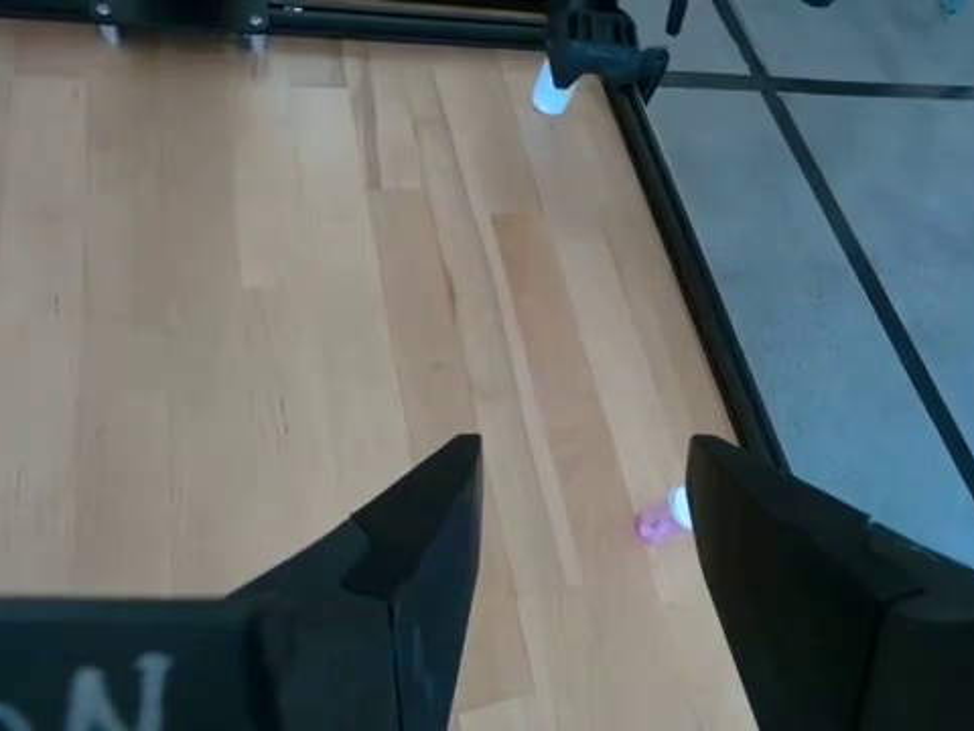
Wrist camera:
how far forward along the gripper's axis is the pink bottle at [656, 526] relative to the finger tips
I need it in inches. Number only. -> 10.6
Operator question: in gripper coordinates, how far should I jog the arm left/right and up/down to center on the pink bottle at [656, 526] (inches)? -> right 3.2, down 7.9
